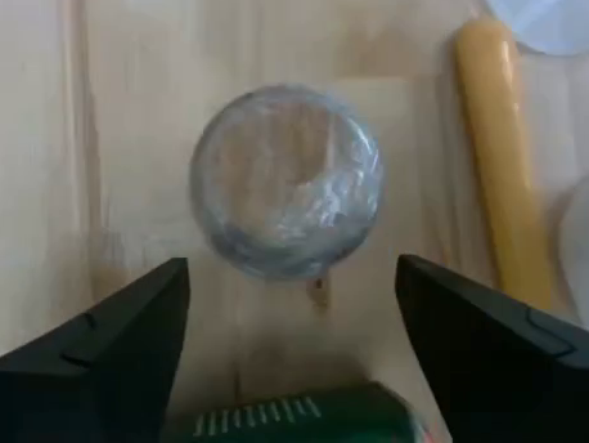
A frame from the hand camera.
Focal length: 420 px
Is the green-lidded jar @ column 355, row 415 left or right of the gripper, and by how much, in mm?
right by 13 millimetres
